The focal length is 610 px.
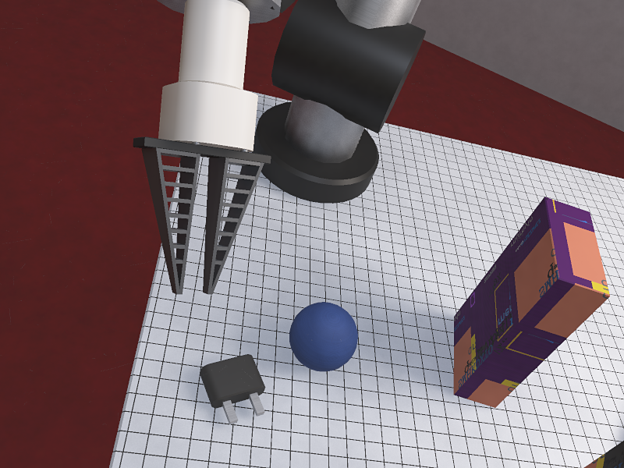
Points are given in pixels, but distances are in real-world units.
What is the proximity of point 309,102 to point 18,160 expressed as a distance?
1414 millimetres

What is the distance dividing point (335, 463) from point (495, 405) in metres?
0.162

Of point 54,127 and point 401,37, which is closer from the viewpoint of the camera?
point 401,37

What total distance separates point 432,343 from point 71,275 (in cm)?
120.2

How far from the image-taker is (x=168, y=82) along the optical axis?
2.184 metres

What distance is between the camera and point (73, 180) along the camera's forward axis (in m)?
1.745

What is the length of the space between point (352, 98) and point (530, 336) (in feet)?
0.867

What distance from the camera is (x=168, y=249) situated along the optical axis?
0.389 m

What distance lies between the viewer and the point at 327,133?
24.38 inches

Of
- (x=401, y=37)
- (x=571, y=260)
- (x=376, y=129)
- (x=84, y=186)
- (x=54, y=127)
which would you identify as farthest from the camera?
(x=54, y=127)

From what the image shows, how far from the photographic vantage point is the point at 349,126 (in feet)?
2.024

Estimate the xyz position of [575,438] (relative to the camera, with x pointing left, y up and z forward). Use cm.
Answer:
(-23.3, -18.1, 53.6)

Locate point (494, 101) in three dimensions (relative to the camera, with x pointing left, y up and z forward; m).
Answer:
(-0.831, 0.604, 2.756)

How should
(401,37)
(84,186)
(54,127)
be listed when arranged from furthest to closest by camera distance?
(54,127) → (84,186) → (401,37)

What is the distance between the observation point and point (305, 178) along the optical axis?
0.626 metres

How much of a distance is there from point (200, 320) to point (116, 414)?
3.056 ft

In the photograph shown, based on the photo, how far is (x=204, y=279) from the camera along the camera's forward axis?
0.413 m

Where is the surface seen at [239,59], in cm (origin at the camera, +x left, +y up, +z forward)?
(4.6, 11.2, 39.0)

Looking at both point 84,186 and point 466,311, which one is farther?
point 84,186

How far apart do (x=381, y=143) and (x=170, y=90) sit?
0.415 m

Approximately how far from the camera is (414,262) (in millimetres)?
632

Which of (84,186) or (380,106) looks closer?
(380,106)

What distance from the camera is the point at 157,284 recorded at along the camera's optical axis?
52.6 centimetres
